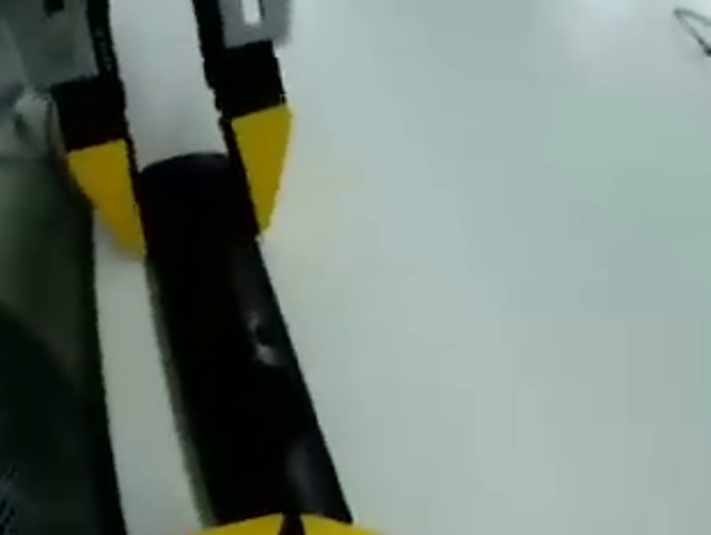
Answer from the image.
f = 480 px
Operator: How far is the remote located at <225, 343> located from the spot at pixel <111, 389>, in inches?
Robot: 1.7 in
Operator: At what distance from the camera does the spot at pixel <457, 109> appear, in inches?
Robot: 9.7 in
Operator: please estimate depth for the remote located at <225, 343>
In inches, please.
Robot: 5.5 in
